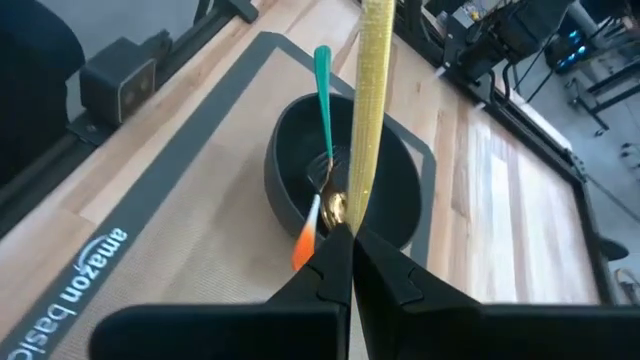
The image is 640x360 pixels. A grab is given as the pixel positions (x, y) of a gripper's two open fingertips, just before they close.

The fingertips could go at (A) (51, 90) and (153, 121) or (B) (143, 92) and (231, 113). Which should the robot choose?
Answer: A

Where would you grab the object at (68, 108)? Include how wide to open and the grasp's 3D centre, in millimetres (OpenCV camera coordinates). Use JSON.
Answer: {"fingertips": [[60, 73], [172, 102]], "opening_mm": 74, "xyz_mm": [-152, -71, 244]}

